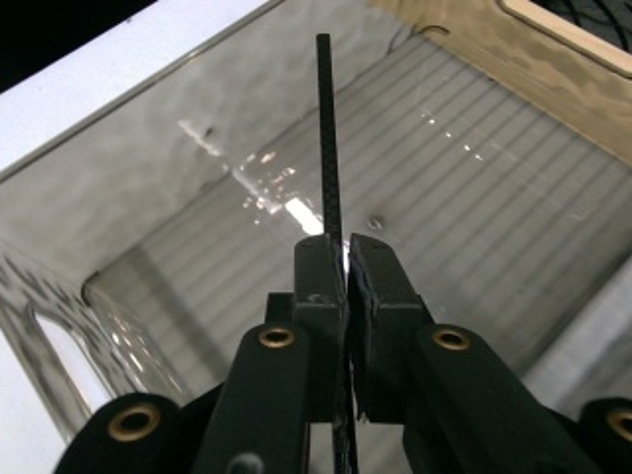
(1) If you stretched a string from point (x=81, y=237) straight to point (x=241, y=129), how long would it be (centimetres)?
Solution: 9 centimetres.
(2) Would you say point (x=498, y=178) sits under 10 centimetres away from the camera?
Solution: No.
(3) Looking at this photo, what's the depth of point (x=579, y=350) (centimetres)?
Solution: 18 centimetres.
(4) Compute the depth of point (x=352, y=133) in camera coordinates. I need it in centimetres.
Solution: 23 centimetres.
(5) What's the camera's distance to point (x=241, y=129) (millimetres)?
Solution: 211 millimetres.
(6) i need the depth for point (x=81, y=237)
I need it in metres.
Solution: 0.18 metres.
